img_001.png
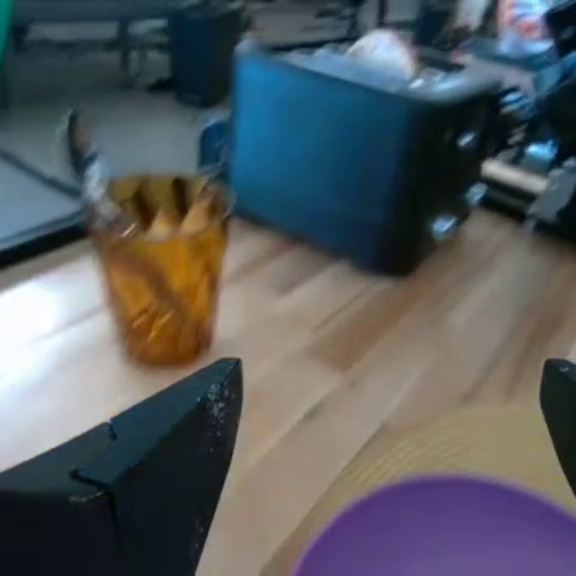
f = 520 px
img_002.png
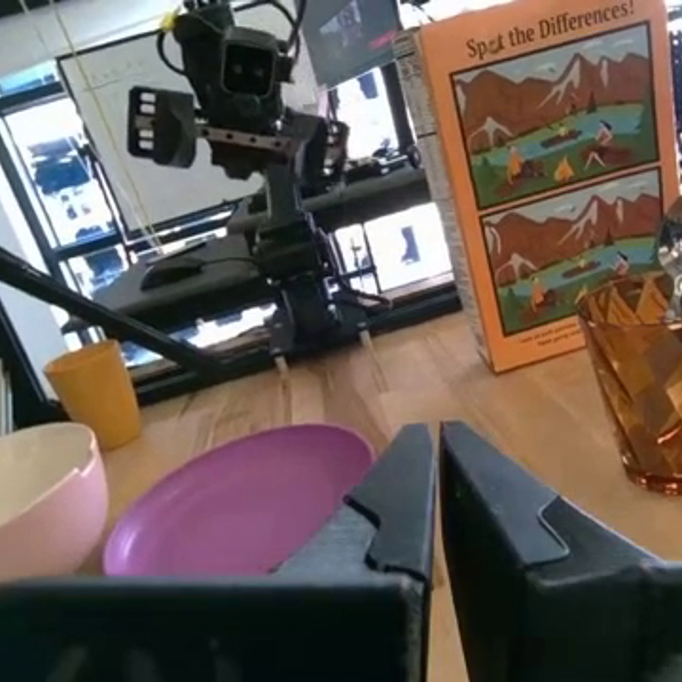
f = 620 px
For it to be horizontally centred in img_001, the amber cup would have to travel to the right.
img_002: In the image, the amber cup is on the right.
